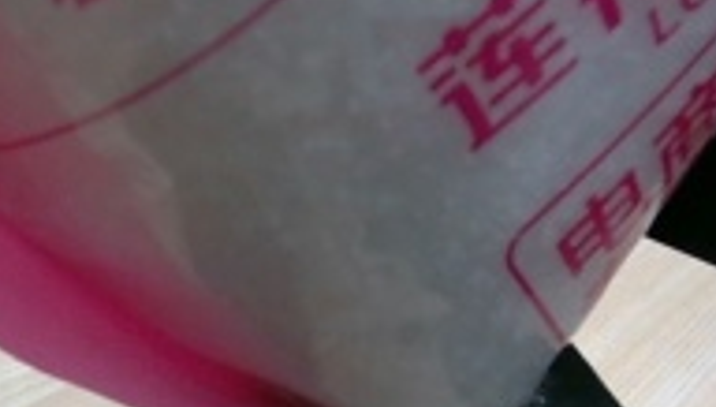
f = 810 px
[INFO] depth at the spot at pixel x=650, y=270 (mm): 322
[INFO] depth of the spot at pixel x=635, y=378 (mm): 256
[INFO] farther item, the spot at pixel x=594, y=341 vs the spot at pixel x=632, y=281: spot at pixel x=632, y=281
